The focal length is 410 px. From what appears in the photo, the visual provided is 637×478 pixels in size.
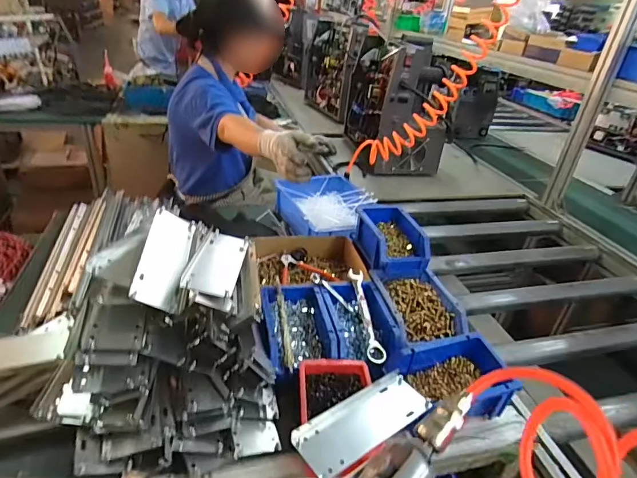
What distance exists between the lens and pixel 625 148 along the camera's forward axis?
1986mm

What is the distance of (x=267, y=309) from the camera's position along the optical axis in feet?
2.16

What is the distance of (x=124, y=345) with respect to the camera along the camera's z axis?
479 mm

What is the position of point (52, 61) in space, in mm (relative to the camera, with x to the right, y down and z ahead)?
(-1244, -830, 1924)

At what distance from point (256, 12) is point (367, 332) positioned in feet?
3.29

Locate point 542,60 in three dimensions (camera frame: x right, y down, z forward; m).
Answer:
(0.792, -0.631, 1.453)

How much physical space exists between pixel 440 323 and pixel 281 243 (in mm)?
357

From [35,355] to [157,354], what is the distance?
0.18 meters

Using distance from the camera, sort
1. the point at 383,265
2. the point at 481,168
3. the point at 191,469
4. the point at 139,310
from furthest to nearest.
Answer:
the point at 481,168, the point at 383,265, the point at 139,310, the point at 191,469

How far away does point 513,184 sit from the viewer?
1504 mm

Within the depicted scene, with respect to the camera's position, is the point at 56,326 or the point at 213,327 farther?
the point at 56,326

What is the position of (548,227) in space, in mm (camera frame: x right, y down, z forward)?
(738, -36, 1319)

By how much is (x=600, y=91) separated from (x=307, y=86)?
1.44 m

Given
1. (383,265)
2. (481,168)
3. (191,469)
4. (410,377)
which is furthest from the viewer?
(481,168)

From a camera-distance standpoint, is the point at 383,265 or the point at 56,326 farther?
the point at 383,265

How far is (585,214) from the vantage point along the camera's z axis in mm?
1585

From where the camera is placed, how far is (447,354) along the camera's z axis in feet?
2.05

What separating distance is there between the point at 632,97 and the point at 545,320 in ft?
3.10

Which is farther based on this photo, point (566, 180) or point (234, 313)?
point (566, 180)

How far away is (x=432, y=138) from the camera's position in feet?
4.64

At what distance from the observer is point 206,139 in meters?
1.17

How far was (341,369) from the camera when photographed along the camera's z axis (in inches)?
23.46

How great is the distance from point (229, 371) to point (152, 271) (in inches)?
6.47
